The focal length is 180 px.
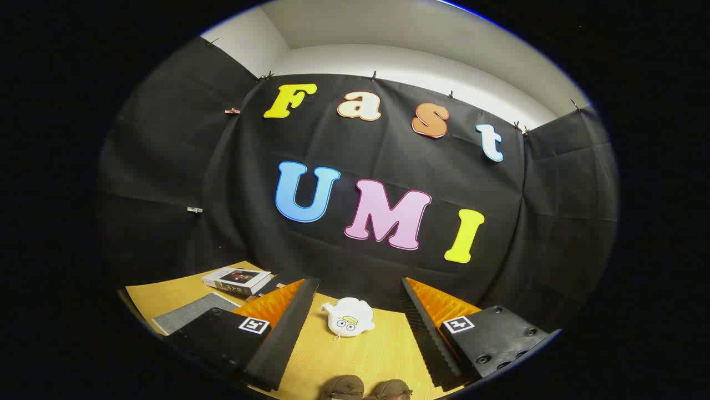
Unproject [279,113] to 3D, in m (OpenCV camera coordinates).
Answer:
(-0.505, -0.679, 0.922)

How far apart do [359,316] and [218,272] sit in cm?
62.2

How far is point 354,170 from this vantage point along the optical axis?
2.887 ft

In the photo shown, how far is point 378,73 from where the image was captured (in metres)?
0.92

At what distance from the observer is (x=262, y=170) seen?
2.985 ft

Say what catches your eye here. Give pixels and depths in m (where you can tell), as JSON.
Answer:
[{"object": "light wooden tabletop", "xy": [355, 355]}, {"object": "grey woven mat", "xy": [191, 313]}, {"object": "small white plush toy", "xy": [348, 317], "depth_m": 0.480}, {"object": "boxed book", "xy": [236, 280], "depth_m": 0.515}]

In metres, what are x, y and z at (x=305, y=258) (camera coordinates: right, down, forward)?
(-0.281, 0.299, 0.874)

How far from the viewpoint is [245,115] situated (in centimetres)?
91.6

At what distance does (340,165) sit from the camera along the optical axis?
34.88 inches

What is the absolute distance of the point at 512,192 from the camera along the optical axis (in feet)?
2.64

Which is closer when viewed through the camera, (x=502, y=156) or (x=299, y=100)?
(x=502, y=156)

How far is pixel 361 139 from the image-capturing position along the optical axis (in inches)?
34.88

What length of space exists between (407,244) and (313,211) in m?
0.50

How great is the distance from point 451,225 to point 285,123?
1130 millimetres

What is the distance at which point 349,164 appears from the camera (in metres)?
0.88

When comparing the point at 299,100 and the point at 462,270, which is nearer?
the point at 462,270

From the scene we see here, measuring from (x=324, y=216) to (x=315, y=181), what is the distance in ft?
0.67
